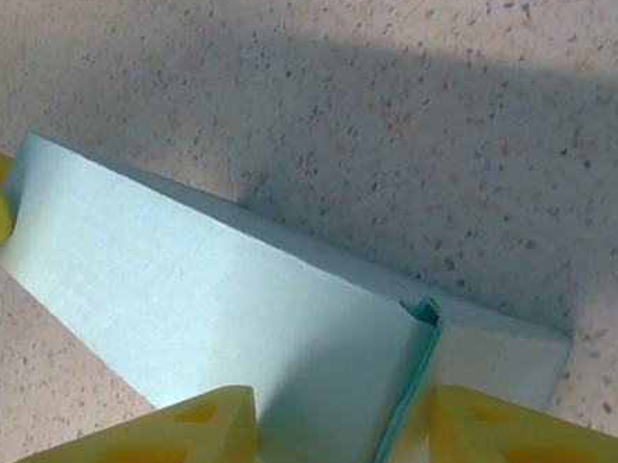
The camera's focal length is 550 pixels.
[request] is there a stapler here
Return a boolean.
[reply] False
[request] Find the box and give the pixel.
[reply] (x=206, y=274)
